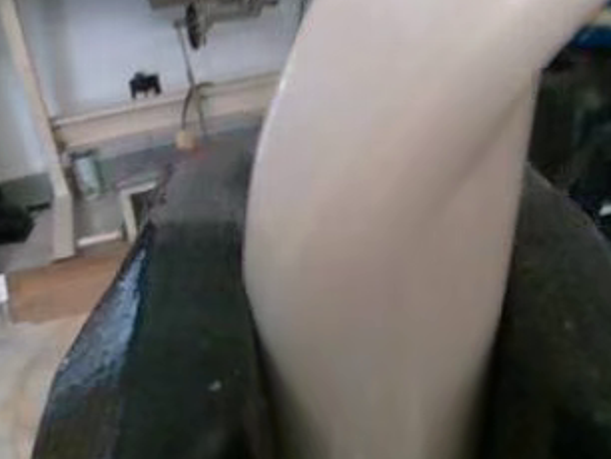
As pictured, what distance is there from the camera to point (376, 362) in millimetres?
62

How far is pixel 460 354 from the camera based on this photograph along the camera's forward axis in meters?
0.064

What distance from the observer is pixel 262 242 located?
0.061m

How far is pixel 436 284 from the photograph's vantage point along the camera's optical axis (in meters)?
0.060

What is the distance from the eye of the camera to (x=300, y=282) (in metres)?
0.060

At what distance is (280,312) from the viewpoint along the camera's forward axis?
61 mm

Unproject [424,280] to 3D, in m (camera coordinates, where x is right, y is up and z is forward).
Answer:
(0.008, -0.004, 0.059)

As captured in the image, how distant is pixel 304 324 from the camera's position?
0.200ft

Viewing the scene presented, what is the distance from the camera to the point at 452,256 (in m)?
0.059

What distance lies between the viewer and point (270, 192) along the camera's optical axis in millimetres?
60
